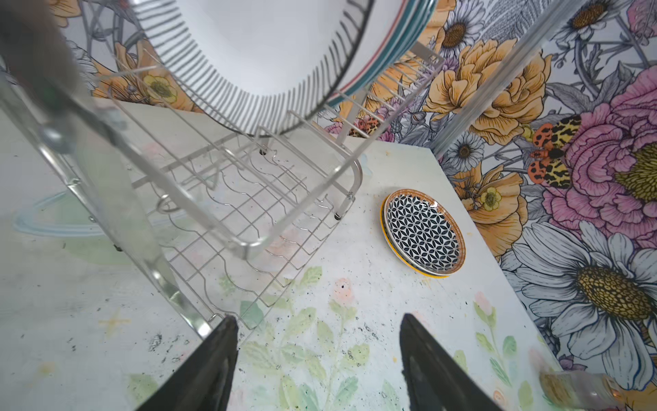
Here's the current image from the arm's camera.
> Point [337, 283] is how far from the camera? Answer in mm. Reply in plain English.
Relative to the camera, point [337, 283] sits at a depth of 428 millimeters.
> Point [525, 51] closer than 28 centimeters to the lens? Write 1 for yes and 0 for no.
0
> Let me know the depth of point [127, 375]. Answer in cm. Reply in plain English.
Along the camera's viewing axis, point [127, 375] is 27.7 centimeters out.
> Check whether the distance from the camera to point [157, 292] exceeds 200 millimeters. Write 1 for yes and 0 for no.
1
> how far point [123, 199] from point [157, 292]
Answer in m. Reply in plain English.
The real-world distance between point [123, 199] and point [157, 292] is approximately 0.299 meters.
